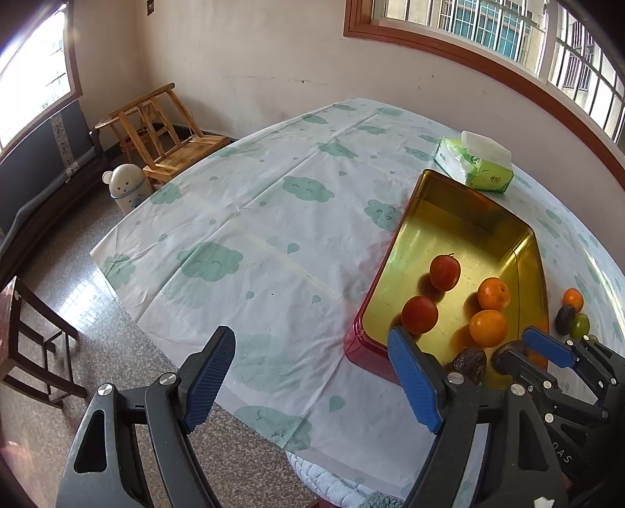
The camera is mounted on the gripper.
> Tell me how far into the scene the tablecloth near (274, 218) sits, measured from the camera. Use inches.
10.1 in
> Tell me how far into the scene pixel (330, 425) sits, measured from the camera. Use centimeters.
14.2 cm
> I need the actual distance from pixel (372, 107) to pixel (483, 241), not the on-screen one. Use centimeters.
48.6 cm
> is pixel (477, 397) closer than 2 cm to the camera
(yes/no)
No
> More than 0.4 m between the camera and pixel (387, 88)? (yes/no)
Yes
